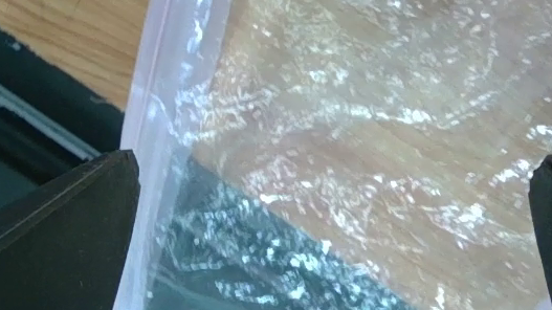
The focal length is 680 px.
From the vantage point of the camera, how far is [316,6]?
0.26 m

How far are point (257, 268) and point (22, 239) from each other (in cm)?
22.1

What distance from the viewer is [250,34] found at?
26.9 cm

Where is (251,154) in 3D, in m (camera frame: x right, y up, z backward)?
(-0.010, 0.001, -0.293)

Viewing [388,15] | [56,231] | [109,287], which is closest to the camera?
[56,231]

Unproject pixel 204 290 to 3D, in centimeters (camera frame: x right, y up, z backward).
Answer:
(-3.3, -6.3, -32.8)

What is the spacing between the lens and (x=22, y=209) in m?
0.12

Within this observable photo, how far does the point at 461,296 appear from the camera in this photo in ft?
0.99

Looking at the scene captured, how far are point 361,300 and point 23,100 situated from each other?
0.18 m

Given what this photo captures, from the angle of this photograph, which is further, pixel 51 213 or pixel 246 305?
pixel 246 305

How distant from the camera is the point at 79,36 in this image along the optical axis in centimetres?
28.6

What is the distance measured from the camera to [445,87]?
0.855 ft

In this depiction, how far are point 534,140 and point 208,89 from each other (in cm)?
13.4

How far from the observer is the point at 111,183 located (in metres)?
0.14

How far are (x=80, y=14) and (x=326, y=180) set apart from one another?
0.406 ft

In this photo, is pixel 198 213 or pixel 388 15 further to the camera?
pixel 198 213

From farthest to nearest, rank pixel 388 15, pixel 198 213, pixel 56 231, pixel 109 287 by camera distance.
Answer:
pixel 198 213 > pixel 388 15 > pixel 109 287 > pixel 56 231

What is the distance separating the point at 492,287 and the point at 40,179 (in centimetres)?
20.8

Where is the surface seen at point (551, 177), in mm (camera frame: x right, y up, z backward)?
(55, -4, -131)

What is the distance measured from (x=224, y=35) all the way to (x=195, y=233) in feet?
0.32

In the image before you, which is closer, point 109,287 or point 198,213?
point 109,287

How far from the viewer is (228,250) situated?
1.043ft

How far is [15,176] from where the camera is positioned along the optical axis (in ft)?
1.03
